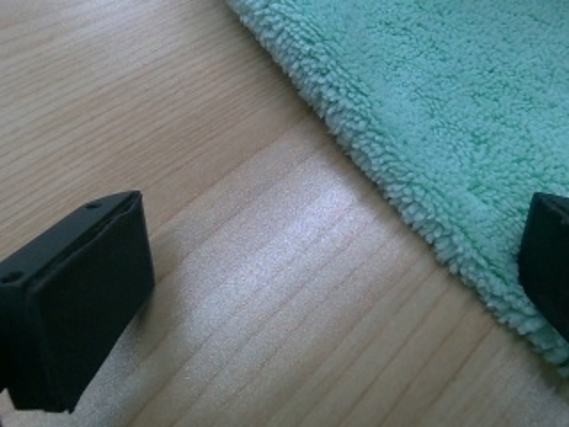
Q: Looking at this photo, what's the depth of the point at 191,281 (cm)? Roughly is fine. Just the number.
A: 10
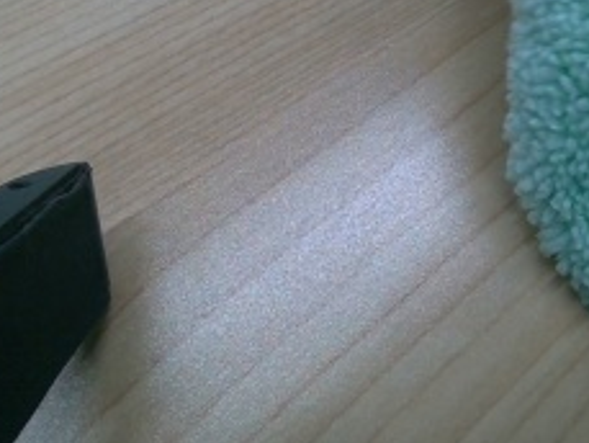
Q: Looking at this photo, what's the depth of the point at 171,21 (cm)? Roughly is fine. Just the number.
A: 12
